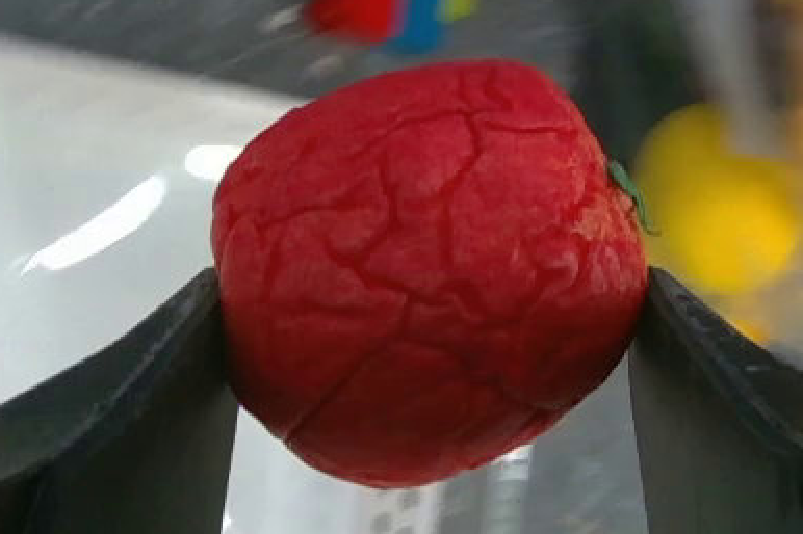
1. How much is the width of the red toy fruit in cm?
Approximately 5.8 centimetres.
